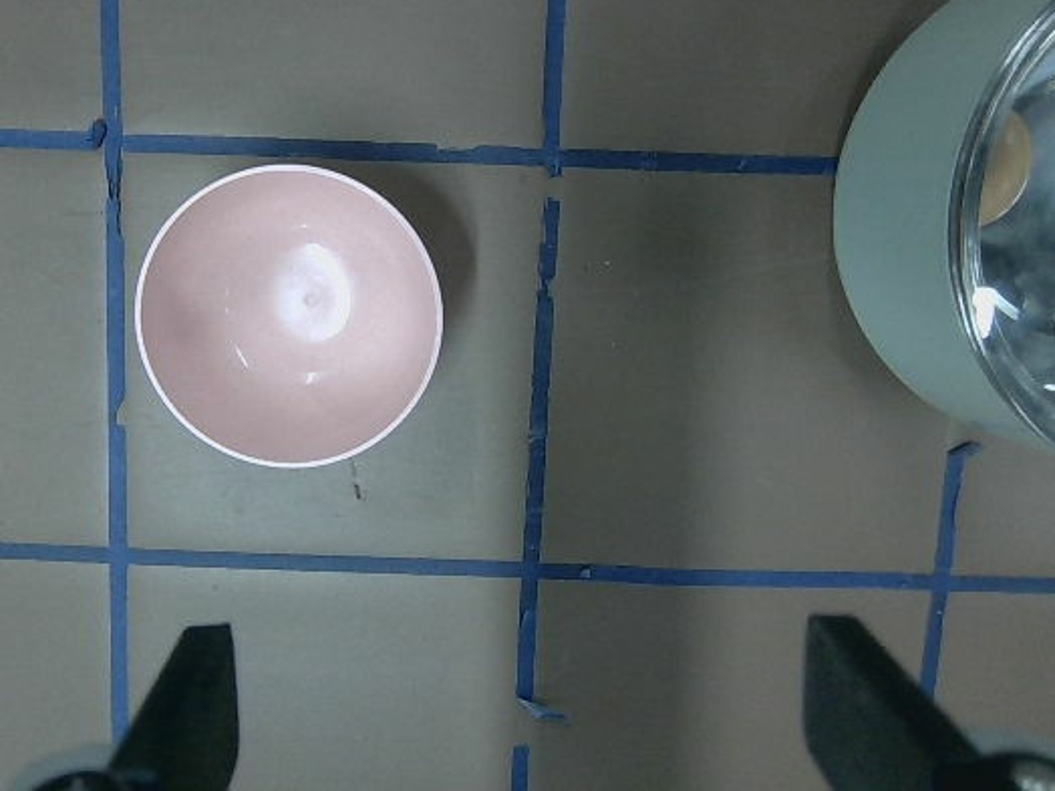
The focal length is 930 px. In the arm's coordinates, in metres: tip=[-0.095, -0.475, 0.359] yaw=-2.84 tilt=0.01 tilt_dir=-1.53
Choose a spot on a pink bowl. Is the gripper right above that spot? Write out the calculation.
Pink bowl: pixel (288, 308)
Going straight down, the gripper lands at: (466, 348)
Offset right in the image: about -0.097 m
Offset up in the image: about 0.025 m
Image right, in the arm's axes = (cos(yaw), sin(yaw)) = (cos(-2.84), sin(-2.84)) = (-0.955, -0.297)
Image up, in the arm's axes = (-sin(yaw), cos(yaw)) = (0.297, -0.955)
Move = offset right * image right + offset up * image up = -0.097 * (-0.955, -0.297) + 0.025 * (0.297, -0.955) = (0.100, 0.005) m
Target = tip + move = (-0.095, -0.475) + (0.100, 0.005) = (0.005, -0.470) m
Length of the move = sqrt(0.100^2 + 0.005^2) = 0.100 m
Lined up (within 0.02 m)? 0.100 >= 0.02, so no
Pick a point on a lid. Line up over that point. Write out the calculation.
Lid: pixel (1013, 208)
Going straight down, the gripper lands at: (466, 348)
Offset right in the image: about 0.273 m
Offset up in the image: about 0.072 m
Image right, in the arm's axes = (cos(yaw), sin(yaw)) = (cos(-2.84), sin(-2.84)) = (-0.955, -0.297)
Image up, in the arm's axes = (-sin(yaw), cos(yaw)) = (0.297, -0.955)
Move = offset right * image right + offset up * image up = 0.273 * (-0.955, -0.297) + 0.072 * (0.297, -0.955) = (-0.239, -0.150) m
Target = tip + move = (-0.095, -0.475) + (-0.239, -0.150) = (-0.334, -0.625) m
Length of the move = sqrt((-0.239)^2 + (-0.150)^2) = 0.282 m
Lined up before moving (within 0.02 m)? 0.282 >= 0.02, so no
